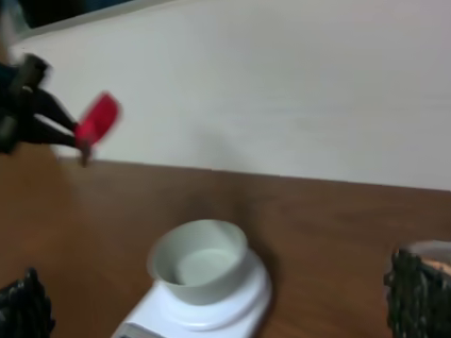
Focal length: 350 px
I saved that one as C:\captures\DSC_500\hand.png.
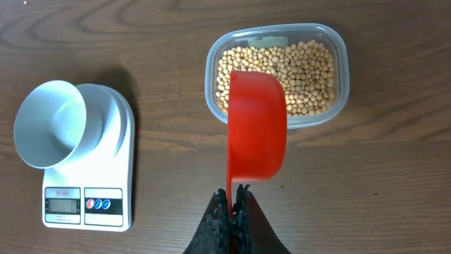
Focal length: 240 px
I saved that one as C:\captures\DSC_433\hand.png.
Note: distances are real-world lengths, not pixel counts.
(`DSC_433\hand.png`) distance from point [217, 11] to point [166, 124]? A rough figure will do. Close to 20 centimeters.
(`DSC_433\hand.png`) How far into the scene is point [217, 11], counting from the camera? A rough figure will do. Roughly 39 centimeters.
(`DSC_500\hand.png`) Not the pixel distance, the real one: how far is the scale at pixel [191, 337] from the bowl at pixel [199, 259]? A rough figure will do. I get 11 centimeters.
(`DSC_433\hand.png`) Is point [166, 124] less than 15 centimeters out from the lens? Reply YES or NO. NO
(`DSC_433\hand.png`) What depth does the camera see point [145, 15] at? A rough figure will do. Point [145, 15] sits about 42 centimeters away.
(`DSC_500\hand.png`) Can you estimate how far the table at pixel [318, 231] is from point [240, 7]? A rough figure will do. Close to 39 centimeters.
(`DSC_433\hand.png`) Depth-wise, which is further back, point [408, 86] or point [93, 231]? I'd go with point [93, 231].
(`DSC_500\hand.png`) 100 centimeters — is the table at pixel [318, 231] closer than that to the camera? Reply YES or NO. YES
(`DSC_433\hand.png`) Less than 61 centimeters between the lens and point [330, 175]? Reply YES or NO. YES
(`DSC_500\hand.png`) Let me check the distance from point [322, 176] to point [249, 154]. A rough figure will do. Roughly 15 centimeters.
